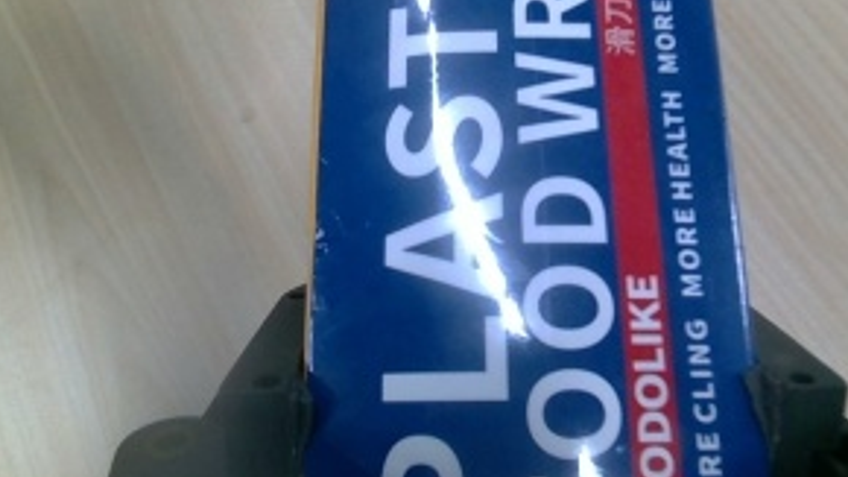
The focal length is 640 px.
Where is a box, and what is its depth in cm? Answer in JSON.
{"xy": [524, 302], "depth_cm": 6.5}
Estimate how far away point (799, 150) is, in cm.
21.1
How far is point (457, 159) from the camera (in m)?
0.069
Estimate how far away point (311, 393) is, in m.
0.065
